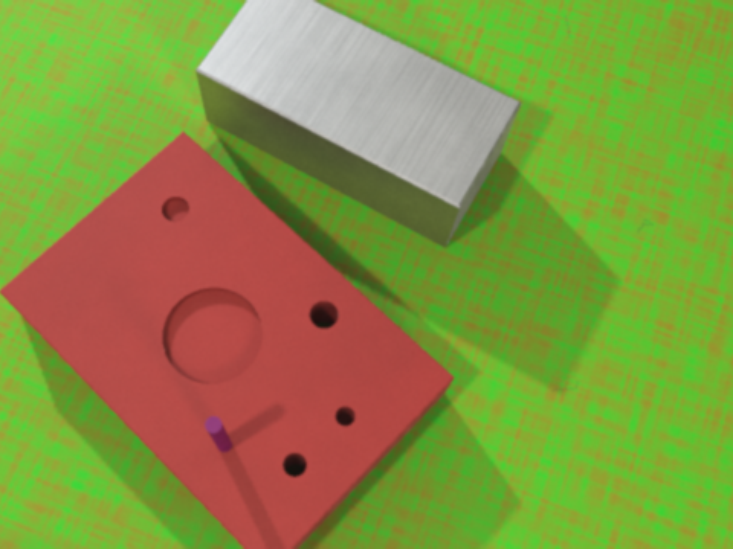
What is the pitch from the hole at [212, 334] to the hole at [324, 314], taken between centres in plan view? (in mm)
36
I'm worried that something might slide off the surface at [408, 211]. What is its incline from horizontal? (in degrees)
90
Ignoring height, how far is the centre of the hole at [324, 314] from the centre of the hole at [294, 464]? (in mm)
49
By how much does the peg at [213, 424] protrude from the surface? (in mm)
33
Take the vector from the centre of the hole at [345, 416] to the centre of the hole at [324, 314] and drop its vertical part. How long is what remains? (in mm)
34
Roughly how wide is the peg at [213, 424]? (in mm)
5
